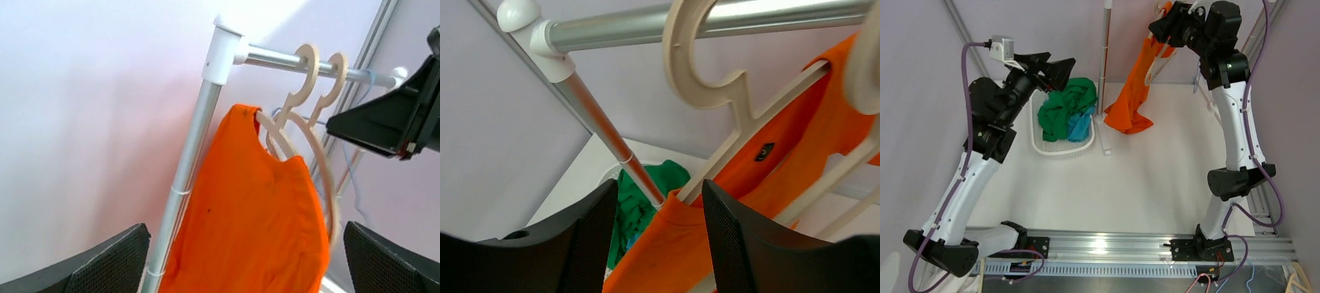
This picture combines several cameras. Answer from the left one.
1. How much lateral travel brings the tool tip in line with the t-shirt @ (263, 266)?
0.021 meters to the right.
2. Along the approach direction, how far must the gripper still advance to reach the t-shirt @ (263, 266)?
Around 0.121 meters.
